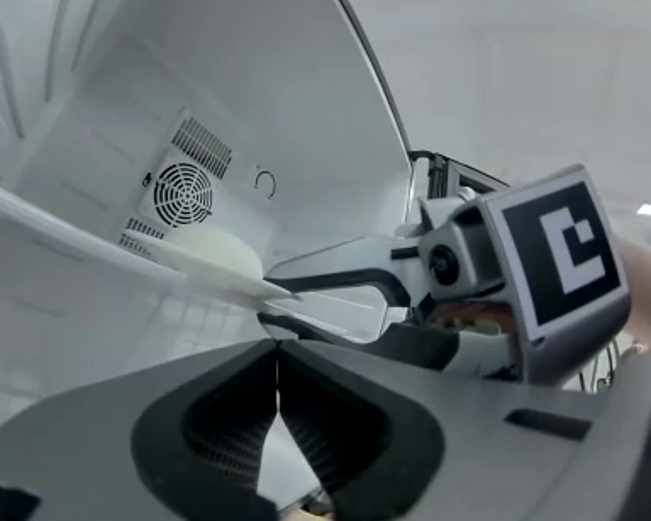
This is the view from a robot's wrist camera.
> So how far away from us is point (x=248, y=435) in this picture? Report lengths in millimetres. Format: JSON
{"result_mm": 89}
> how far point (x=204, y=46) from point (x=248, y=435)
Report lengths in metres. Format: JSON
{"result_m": 0.315}
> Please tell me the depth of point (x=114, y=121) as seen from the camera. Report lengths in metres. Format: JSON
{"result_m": 0.180}
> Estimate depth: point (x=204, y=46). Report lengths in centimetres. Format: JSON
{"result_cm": 18.6}
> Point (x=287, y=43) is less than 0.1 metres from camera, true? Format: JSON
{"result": false}
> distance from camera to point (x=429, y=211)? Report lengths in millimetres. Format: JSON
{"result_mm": 145}
